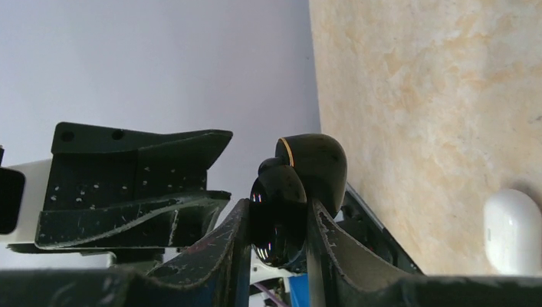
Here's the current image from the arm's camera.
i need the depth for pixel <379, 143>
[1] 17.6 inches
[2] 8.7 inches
[1] 17.6 inches
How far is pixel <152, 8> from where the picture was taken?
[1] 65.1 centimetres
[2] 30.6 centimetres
[1] 65.1 centimetres
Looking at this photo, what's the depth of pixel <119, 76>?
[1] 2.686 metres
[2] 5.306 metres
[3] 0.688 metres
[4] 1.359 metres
[3] 0.688 metres
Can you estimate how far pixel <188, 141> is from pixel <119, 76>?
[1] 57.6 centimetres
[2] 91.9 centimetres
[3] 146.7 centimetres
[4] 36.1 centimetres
[1] 57.6 centimetres
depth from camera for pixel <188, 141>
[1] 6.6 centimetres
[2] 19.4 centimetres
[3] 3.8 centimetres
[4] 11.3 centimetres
[2] 19.4 centimetres
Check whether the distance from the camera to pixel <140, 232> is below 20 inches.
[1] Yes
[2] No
[1] Yes
